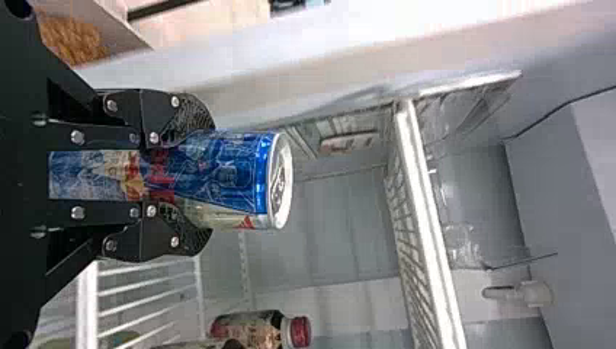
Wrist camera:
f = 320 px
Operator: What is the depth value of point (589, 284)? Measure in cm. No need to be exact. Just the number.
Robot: 37
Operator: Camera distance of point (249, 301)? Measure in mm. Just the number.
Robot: 560
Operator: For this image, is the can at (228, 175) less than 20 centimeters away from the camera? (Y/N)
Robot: Y.
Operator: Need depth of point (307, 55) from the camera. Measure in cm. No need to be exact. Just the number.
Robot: 20
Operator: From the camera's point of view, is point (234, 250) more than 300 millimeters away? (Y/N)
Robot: Y.
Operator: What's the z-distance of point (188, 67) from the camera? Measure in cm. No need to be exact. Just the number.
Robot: 22
